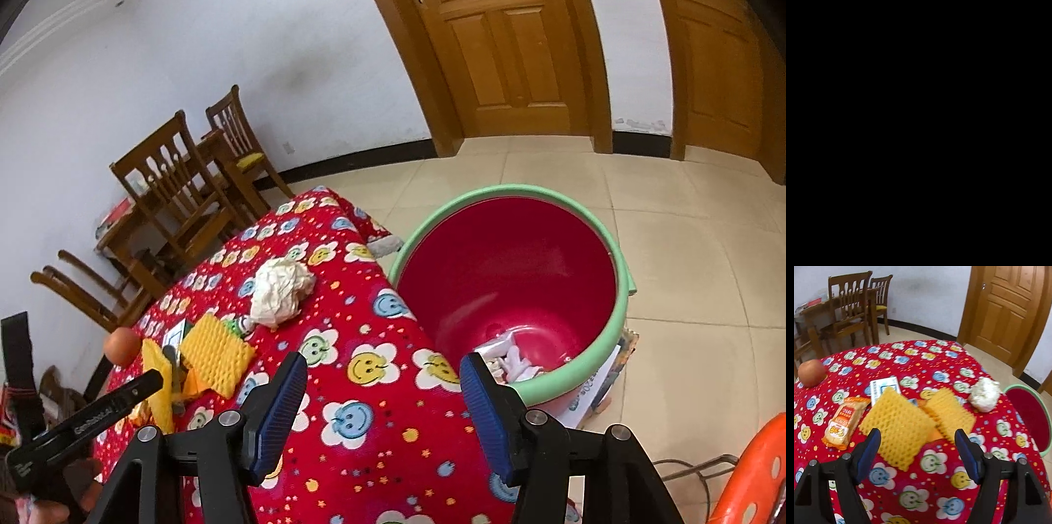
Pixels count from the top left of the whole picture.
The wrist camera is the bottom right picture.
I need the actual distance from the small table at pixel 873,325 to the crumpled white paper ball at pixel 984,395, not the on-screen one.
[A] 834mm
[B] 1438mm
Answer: B
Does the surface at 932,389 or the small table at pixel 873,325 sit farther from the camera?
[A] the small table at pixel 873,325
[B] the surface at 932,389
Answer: A
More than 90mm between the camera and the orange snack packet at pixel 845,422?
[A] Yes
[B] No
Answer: A
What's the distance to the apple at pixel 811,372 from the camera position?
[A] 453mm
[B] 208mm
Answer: B
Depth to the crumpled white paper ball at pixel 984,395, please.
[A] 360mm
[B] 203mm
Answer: B
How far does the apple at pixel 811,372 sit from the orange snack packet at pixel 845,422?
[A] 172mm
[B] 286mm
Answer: A
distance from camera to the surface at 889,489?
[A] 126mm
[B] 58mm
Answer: A
